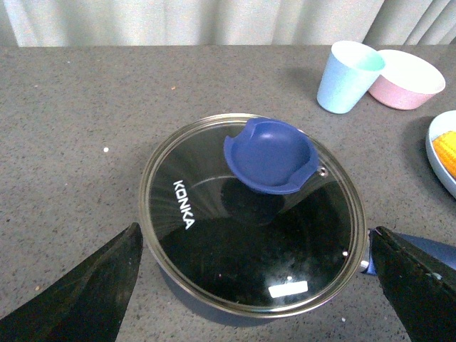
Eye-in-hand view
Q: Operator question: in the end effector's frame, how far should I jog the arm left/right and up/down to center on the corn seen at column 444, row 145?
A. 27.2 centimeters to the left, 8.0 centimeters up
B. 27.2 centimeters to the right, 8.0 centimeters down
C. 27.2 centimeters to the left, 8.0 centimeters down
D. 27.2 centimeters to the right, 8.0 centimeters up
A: B
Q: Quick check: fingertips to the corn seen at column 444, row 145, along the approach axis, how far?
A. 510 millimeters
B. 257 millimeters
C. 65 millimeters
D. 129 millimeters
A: B
